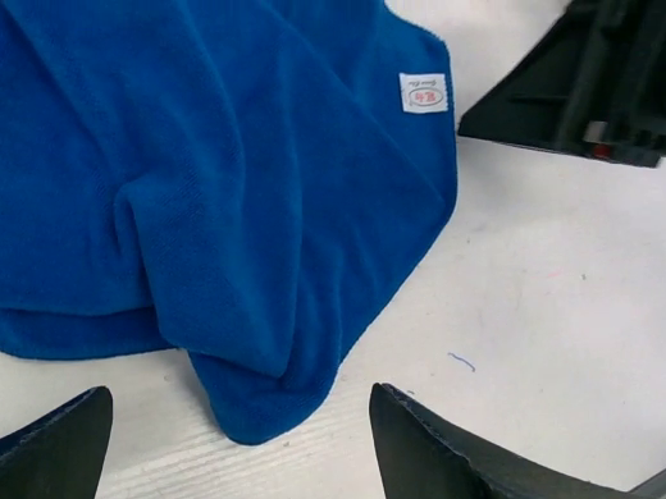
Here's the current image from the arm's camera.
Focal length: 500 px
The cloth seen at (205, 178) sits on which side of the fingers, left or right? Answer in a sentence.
With respect to the fingers, the cloth seen at (205, 178) is located on the left.
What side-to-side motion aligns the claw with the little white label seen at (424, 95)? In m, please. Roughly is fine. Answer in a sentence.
The horizontal offset in the image from the tool tip to the little white label seen at (424, 95) is 0.11 metres to the right.
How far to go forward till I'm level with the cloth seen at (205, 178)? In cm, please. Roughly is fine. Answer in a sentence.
Looking down the gripper's axis, the fingertips are behind the cloth seen at (205, 178) by 10 centimetres.
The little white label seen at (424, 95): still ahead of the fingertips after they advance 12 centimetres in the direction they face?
Yes
